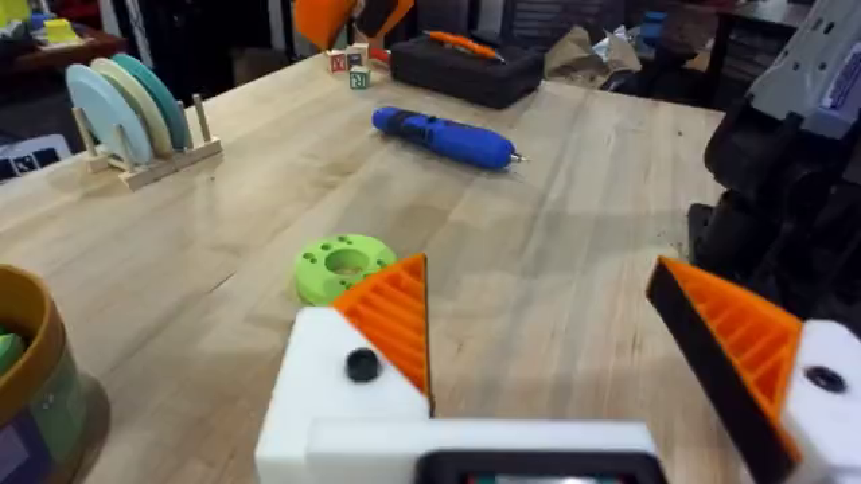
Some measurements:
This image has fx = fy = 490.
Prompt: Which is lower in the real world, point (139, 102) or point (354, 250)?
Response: Point (354, 250).

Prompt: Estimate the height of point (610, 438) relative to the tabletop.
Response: 21.0 centimeters.

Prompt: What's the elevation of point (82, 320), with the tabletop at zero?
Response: 0.0 centimeters.

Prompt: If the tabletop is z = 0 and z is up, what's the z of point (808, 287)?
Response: 3.5 centimeters.

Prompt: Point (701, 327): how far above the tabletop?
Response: 18.7 centimeters.

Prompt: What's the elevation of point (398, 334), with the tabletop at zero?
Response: 18.9 centimeters.

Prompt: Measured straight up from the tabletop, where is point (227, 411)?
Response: 0.0 centimeters.

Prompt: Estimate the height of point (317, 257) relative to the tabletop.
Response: 2.1 centimeters.

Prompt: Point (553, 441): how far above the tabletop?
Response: 20.9 centimeters.

